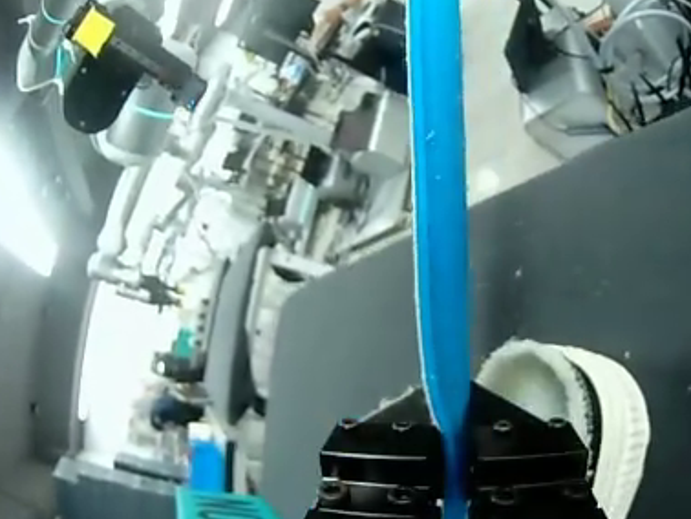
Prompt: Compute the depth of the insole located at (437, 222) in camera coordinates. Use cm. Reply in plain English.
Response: Roughly 7.5cm from the viewpoint.

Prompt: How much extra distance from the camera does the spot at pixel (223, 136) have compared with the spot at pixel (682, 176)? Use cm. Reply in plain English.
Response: 339.0cm behind.

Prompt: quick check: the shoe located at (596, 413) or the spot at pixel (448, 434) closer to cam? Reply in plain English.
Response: Should be the spot at pixel (448, 434).

